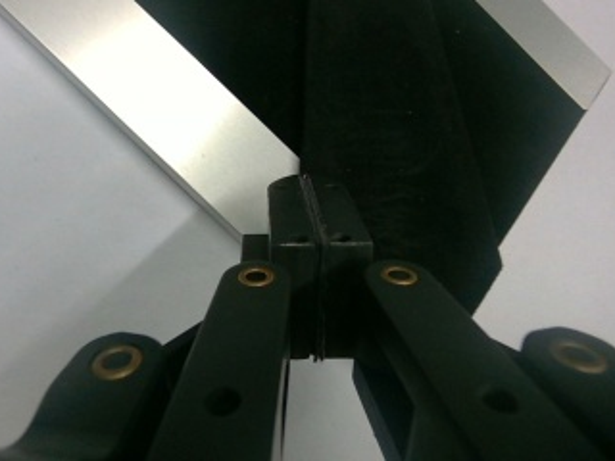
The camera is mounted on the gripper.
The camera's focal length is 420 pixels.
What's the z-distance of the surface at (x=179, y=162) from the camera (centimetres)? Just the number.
11.6
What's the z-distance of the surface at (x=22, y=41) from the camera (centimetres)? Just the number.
10.8
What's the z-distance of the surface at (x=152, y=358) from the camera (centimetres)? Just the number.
5.9
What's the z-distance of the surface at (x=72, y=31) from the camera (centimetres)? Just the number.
11.3
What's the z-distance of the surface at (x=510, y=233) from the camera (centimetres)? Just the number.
15.2
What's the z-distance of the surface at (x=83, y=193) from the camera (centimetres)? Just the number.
10.5
